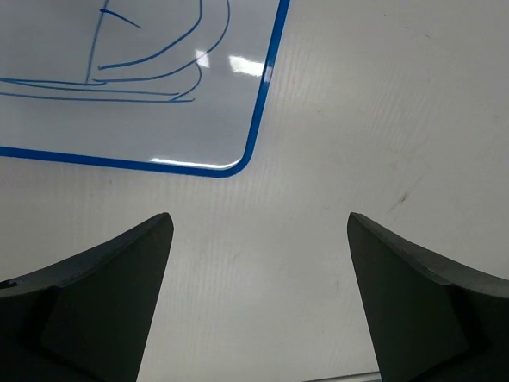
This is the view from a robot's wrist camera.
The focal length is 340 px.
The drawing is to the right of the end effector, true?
No
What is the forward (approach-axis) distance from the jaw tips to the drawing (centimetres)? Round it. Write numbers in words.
Eight centimetres
